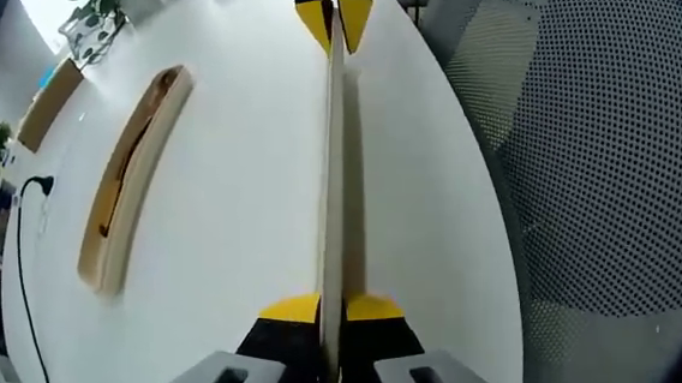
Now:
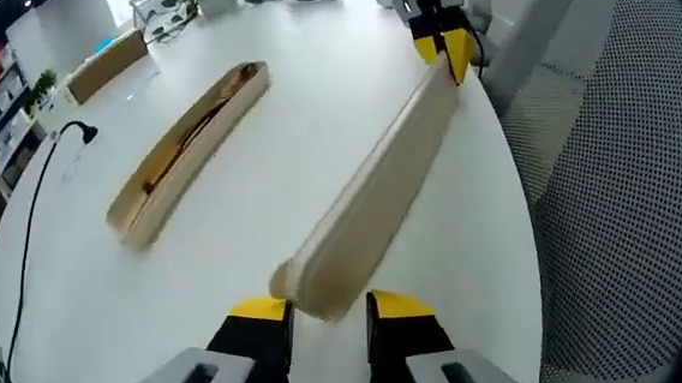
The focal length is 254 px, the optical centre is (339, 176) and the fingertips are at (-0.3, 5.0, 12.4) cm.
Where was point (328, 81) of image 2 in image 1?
[252, 64]
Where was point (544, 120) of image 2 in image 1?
[496, 59]
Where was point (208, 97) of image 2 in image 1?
[135, 120]
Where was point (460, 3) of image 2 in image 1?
out of view
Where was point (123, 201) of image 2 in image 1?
[87, 252]
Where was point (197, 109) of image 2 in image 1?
[126, 137]
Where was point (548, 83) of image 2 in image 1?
[497, 14]
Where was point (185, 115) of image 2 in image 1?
[117, 146]
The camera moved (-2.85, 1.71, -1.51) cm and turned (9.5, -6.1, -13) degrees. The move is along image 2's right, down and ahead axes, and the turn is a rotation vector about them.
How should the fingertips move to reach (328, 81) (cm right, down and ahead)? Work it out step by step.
Match in image 1: (252, 64)
Lens distortion: too large to triangulate
Depth by eye ≈ 27.1 cm
Right of the camera ≈ -1.3 cm
Down from the camera ≈ -10.6 cm
Offset = (right, down, depth) − fingertips = (-1.3, -10.6, 27.1) − (-0.3, 5.0, 12.4) = (-1.0, -15.6, 14.7) cm
Would closing now pinch that exact spot? no
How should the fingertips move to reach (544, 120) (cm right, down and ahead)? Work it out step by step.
Match in image 1: (496, 59)
Lens distortion: noticeable, but triangulation still works here
Corrected for the turn = (496, 59) rotated by (-9.5, 6.1, 13) degrees = (546, 141)
Shift in y = 141 − 120 = 21 px
Pixels from centre = 141 − 176 = -35 px
Depth = (focal length × move down − pixels from centre × move ahead) ÷ shift = (254 × 1.71 − (-35) × (-1.51)) ÷ 21 = (434.34 − 52.85) ÷ 21 = 381.49 ÷ 21 = 18.2 cm
Right of the camera ≈ 19.8 cm
Down from the camera ≈ -5.3 cm
Offset = (right, down, depth) − fingertips = (19.8, -5.3, 18.2) − (-0.3, 5.0, 12.4) = (20.1, -10.3, 5.8) cm
Would closing now pinch that exact spot? no
